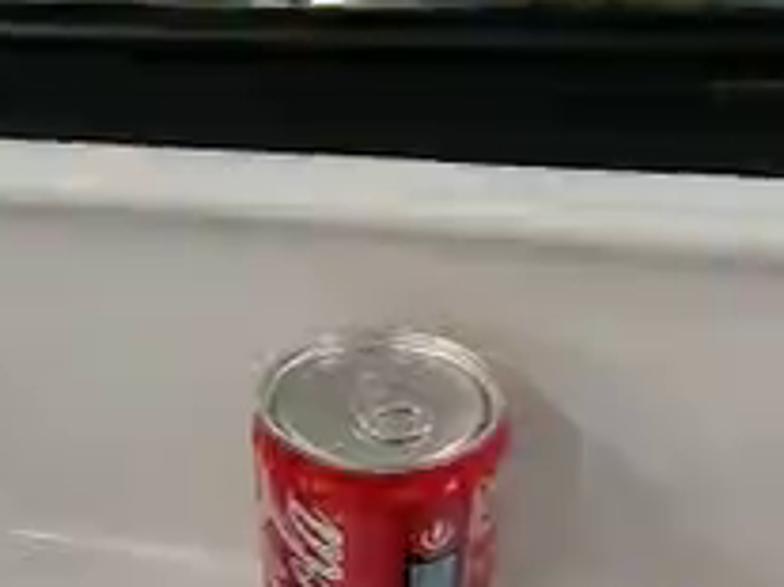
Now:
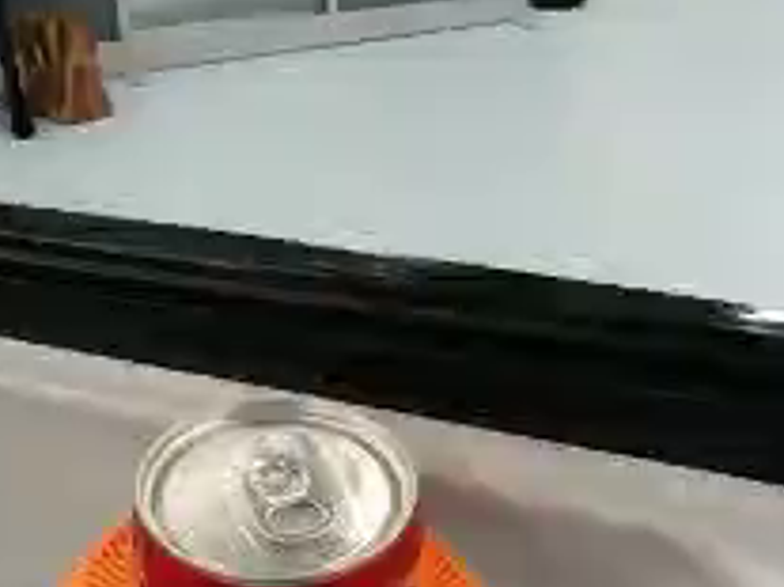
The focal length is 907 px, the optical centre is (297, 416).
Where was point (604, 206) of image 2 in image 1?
hidden
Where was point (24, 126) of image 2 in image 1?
hidden
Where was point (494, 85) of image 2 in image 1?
hidden
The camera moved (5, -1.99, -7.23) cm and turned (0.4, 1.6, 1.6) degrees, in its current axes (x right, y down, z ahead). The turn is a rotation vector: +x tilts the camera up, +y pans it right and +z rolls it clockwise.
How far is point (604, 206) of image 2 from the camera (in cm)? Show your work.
Match in image 1: hidden, so can't triangulate
Estimated depth ≈ 232.5 cm
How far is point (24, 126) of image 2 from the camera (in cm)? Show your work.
Match in image 1: hidden, so can't triangulate
Estimated depth ≈ 298.4 cm
